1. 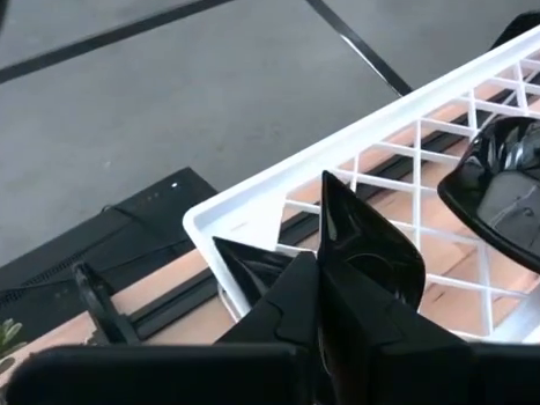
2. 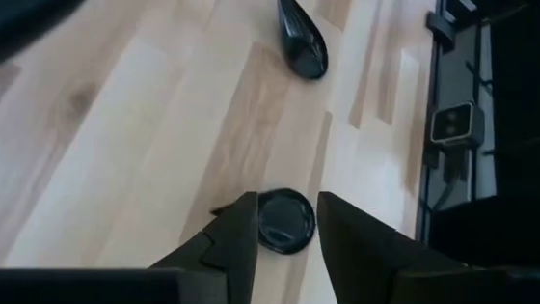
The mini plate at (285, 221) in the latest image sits 10.0 in from the camera.
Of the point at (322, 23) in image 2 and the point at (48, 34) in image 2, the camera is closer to the point at (48, 34) in image 2.
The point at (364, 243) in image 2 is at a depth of 2.8 in.
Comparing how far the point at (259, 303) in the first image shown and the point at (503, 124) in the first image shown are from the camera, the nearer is the point at (259, 303) in the first image shown.
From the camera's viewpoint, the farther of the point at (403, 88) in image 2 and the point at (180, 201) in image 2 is the point at (403, 88) in image 2.
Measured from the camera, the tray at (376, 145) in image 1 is 8.7 in away.
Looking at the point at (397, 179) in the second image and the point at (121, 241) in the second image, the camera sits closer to the point at (121, 241) in the second image.
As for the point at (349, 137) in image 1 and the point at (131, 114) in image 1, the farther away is the point at (131, 114) in image 1.
